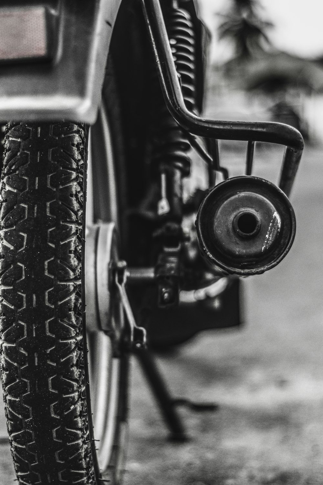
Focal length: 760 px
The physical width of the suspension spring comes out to 51 mm.
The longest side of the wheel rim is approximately 478 mm.
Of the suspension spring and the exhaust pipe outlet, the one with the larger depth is the suspension spring.
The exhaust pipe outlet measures 102 mm across.
